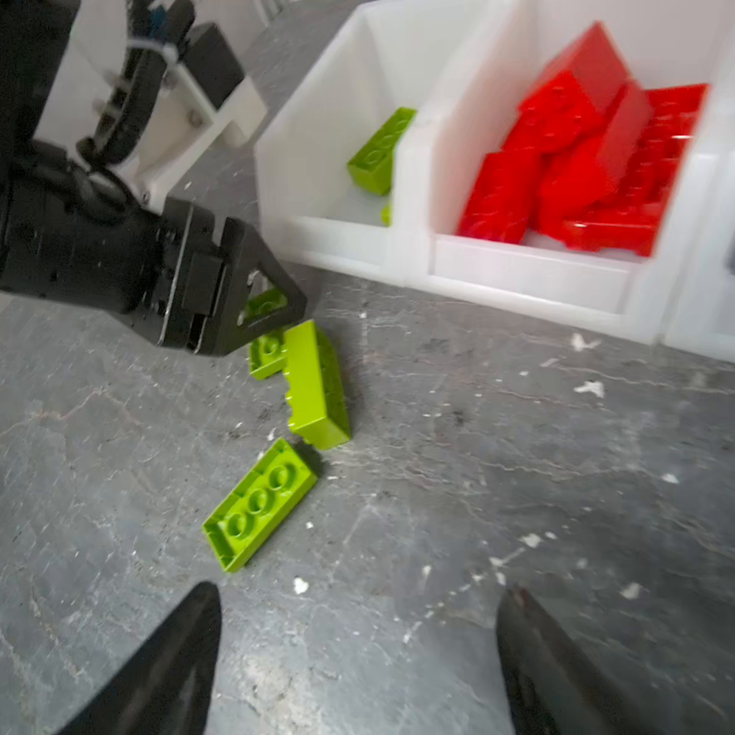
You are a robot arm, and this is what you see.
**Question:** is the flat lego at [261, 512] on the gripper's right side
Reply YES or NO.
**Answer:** NO

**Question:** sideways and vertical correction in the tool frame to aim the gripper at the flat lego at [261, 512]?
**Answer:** left 0.051 m; down 0.078 m

